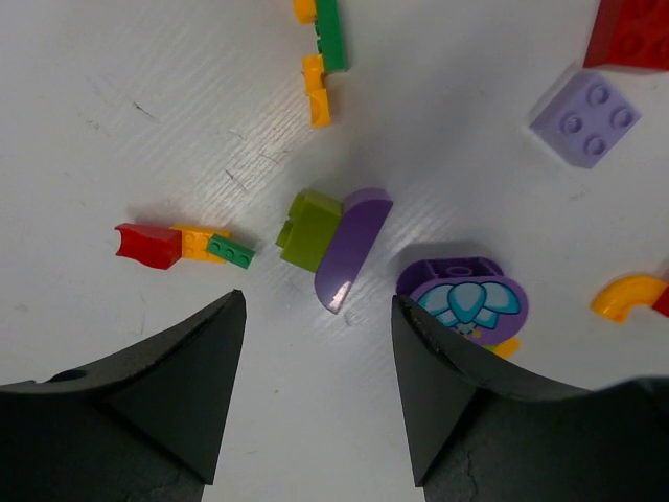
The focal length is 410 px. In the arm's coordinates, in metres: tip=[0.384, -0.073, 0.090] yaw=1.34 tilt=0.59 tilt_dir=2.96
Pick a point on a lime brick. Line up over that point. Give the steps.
Lime brick: at (310, 228)
Spot straight below the gripper: (325, 260)
Error right in the image ≈ -0.007 m
Error up in the image ≈ 0.015 m
Image right, in the arm's axes = (cos(yaw), sin(yaw)) = (cos(1.34), sin(1.34)) = (0.229, 0.973)
Image up, in the arm's axes = (-sin(yaw), cos(yaw)) = (-0.973, 0.229)
Move = error right × image right + error up × image up = -0.007 × (0.229, 0.973) + 0.015 × (-0.973, 0.229) = (-0.016, -0.003) m
New position = tip + move = (0.384, -0.073) + (-0.016, -0.003) = (0.368, -0.076) m
Length of the move = √((-0.016)² + (-0.003)²) = 0.016 m
Lined up to begin with (within 0.02 m)? 0.016 < 0.02, so yes
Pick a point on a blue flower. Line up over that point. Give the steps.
Blue flower: at (465, 298)
Spot straight below the gripper: (325, 260)
Error right in the image ≈ 0.069 m
Error up in the image ≈ -0.020 m
Image right, in the arm's axes = (cos(yaw), sin(yaw)) = (cos(1.34), sin(1.34)) = (0.229, 0.973)
Image up, in the arm's axes = (-sin(yaw), cos(yaw)) = (-0.973, 0.229)
Move = error right × image right + error up × image up = 0.069 × (0.229, 0.973) + (-0.020) × (-0.973, 0.229) = (0.035, 0.063) m
New position = tip + move = (0.384, -0.073) + (0.035, 0.063) = (0.419, -0.010) m
Length of the move = √(0.035² + 0.063²) = 0.072 m
Lined up to begin with (within 0.02 m)? 0.072 ≥ 0.02, so no
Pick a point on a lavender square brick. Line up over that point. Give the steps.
Lavender square brick: at (585, 118)
Spot straight below the gripper: (325, 260)
Error right in the image ≈ 0.119 m
Error up in the image ≈ 0.066 m
Image right, in the arm's axes = (cos(yaw), sin(yaw)) = (cos(1.34), sin(1.34)) = (0.229, 0.973)
Image up, in the arm's axes = (-sin(yaw), cos(yaw)) = (-0.973, 0.229)
Move = error right × image right + error up × image up = 0.119 × (0.229, 0.973) + 0.066 × (-0.973, 0.229) = (-0.037, 0.131) m
New position = tip + move = (0.384, -0.073) + (-0.037, 0.131) = (0.347, 0.058) m
Length of the move = √((-0.037)² + 0.131²) = 0.136 m
Lined up to begin with (within 0.02 m)? 0.136 ≥ 0.02, so no
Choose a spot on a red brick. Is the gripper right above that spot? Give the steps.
Red brick: at (632, 37)
Spot straight below the gripper: (325, 260)
Error right in the image ≈ 0.134 m
Error up in the image ≈ 0.100 m
Image right, in the arm's axes = (cos(yaw), sin(yaw)) = (cos(1.34), sin(1.34)) = (0.229, 0.973)
Image up, in the arm's axes = (-sin(yaw), cos(yaw)) = (-0.973, 0.229)
Move = error right × image right + error up × image up = 0.134 × (0.229, 0.973) + 0.100 × (-0.973, 0.229) = (-0.067, 0.153) m
New position = tip + move = (0.384, -0.073) + (-0.067, 0.153) = (0.317, 0.080) m
Length of the move = √((-0.067)² + 0.153²) = 0.167 m
Lined up (within 0.02 m)? 0.167 ≥ 0.02, so no
